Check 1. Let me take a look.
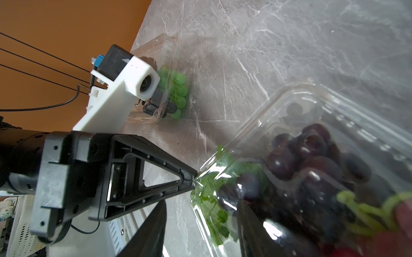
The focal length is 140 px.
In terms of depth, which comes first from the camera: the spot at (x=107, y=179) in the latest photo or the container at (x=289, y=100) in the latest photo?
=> the spot at (x=107, y=179) in the latest photo
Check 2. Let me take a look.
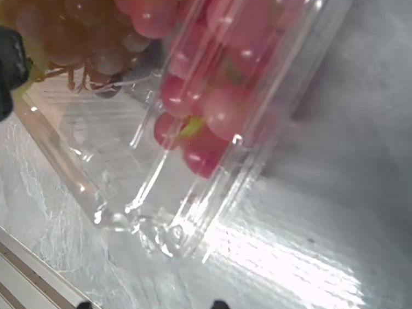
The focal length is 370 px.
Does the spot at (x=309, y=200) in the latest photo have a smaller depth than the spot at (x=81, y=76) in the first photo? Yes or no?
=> yes
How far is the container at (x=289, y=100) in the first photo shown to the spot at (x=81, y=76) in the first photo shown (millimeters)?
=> roughly 631 mm
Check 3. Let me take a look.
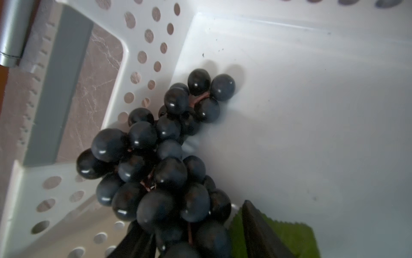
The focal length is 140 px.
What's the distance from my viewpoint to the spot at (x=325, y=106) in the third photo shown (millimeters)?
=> roughly 91 mm
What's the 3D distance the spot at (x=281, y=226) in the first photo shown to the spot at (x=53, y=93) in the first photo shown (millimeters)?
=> roughly 681 mm
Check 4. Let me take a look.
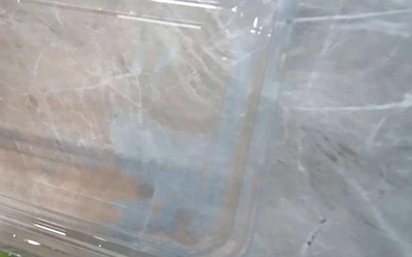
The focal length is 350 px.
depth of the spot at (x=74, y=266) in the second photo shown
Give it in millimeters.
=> roughly 246 mm
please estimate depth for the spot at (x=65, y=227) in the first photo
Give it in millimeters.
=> roughly 105 mm
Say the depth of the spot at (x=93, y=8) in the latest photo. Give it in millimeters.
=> roughly 194 mm
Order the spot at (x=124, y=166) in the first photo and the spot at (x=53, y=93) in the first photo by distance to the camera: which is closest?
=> the spot at (x=124, y=166) in the first photo
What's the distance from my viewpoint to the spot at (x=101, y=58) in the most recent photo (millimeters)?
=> roughly 189 mm
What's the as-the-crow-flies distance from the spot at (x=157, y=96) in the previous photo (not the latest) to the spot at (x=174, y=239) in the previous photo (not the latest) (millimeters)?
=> roughly 103 mm
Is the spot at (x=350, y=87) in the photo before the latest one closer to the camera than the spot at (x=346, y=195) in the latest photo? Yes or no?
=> yes
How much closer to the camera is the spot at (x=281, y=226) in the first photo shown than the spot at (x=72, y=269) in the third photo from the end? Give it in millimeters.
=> 159 mm
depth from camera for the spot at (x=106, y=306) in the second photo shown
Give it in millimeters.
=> roughly 229 mm
